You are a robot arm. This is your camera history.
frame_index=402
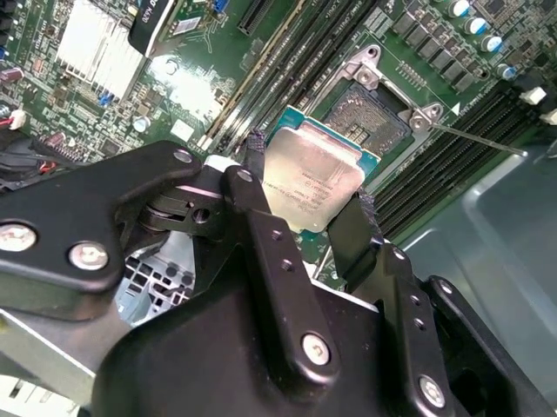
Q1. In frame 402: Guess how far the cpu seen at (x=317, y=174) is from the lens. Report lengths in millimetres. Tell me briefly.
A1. About 143 mm.

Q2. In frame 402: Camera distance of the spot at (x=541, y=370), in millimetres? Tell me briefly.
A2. Maybe 148 mm.

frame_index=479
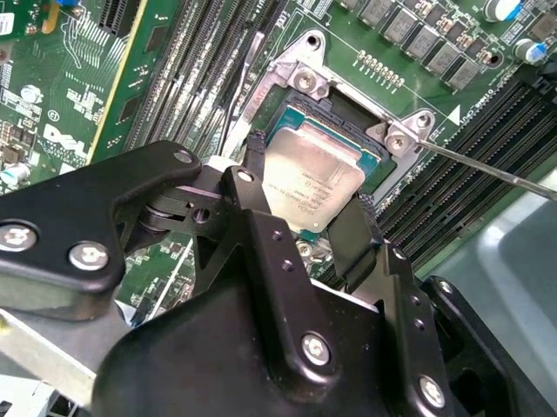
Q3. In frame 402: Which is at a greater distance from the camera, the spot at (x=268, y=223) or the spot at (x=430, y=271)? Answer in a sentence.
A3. That would be the spot at (x=430, y=271).

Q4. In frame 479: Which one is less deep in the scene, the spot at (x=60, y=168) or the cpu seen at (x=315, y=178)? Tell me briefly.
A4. Should be the cpu seen at (x=315, y=178).

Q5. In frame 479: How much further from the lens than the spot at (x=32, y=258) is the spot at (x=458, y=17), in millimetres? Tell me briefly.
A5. 67 mm.

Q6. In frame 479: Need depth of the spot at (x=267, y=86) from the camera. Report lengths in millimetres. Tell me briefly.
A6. 140 mm, roughly.

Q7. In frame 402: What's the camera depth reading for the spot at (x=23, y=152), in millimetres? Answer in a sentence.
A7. I'd estimate 254 mm.

